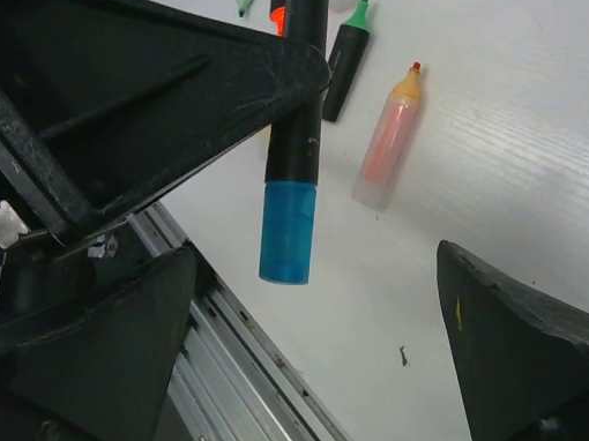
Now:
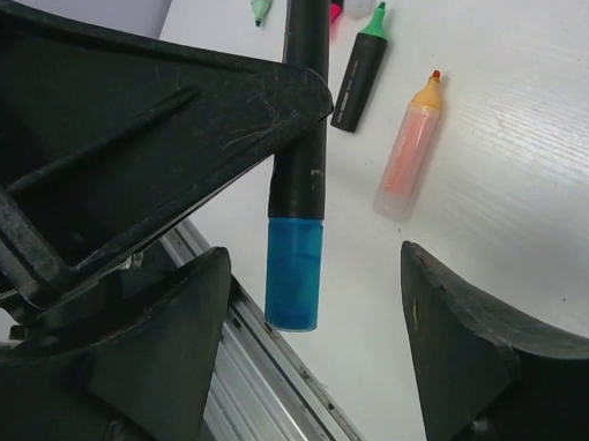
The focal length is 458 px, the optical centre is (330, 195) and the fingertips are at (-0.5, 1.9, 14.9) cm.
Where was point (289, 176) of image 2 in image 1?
[287, 143]
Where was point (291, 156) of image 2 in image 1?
[290, 125]
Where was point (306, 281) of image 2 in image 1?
[300, 239]
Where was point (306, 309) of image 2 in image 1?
[299, 265]
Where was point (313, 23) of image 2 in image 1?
[314, 2]
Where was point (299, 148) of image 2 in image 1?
[298, 118]
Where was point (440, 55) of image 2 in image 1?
[420, 49]
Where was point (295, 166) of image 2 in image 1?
[293, 135]
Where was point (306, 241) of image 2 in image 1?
[301, 203]
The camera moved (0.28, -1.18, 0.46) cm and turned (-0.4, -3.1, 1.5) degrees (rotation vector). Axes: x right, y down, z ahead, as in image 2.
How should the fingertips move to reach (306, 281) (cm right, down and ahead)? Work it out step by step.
Match in image 1: (300, 239)
Lens distortion: small
With the camera's turn undone = (300, 239) rotated by (0.4, 3.1, -1.5) degrees = (326, 236)
Parallax in y = 236 - 281 = -45 px
Pixels from centre = 236 - 195 = 41 px
Depth = (focal length * move down - pixels from centre * move ahead) / parallax = (458 * (-1.18) - 41 * 0.46) / (-45) = (-540.44 - 18.86) / (-45) = -559.3 / (-45) = 12.4 cm
Right of the camera = (x - centre x) * depth / focal length = (306 - 330) * 12.4 / 458 = -0.6 cm
Down from the camera = (y - centre y) * depth / focal length = (281 - 195) * 12.4 / 458 = 2.3 cm
From the fingertips = (right, down, depth) - fingertips = (-0.6, 2.3, 12.4) - (-0.5, 1.9, 14.9) = (-0.1, 0.4, -2.5) cm
If I closed now, would that point be between the fingertips? maybe
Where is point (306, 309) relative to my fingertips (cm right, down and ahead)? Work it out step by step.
Match in image 1: (299, 265)
Lens distortion: small
With the camera's turn undone = (299, 265) rotated by (0.4, 3.1, -1.5) degrees = (326, 262)
Parallax in y = 262 - 309 = -47 px
Pixels from centre = 262 - 195 = 67 px
Depth = (focal length * move down - pixels from centre * move ahead) / parallax = (458 * (-1.18) - 67 * 0.46) / (-47) = (-540.44 - 30.82) / (-47) = -571.26 / (-47) = 12.2 cm
Right of the camera = (x - centre x) * depth / focal length = (306 - 330) * 12.2 / 458 = -0.6 cm
Down from the camera = (y - centre y) * depth / focal length = (309 - 195) * 12.2 / 458 = 3.0 cm
From the fingertips = (right, down, depth) - fingertips = (-0.6, 3.0, 12.2) - (-0.5, 1.9, 14.9) = (-0.1, 1.1, -2.7) cm
If I closed now, would that point be between the fingertips? maybe
